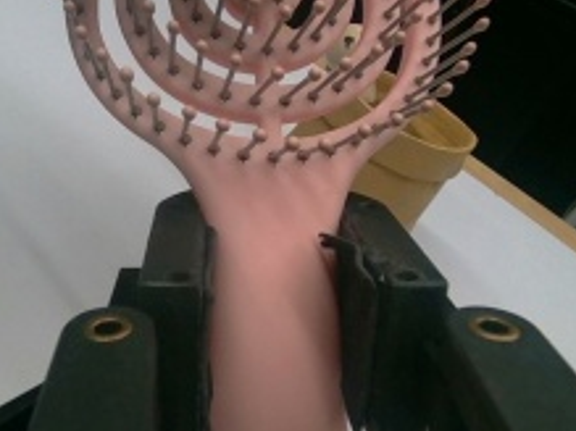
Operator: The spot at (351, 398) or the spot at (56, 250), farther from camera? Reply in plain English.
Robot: The spot at (56, 250) is more distant.
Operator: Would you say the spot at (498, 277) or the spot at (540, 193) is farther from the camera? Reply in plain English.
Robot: That would be the spot at (540, 193).
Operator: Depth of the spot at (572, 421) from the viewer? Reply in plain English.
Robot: Maybe 59mm.
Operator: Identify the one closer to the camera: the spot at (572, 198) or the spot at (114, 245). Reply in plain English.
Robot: That would be the spot at (114, 245).
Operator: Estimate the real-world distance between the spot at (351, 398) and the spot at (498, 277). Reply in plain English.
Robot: Just about 290mm.
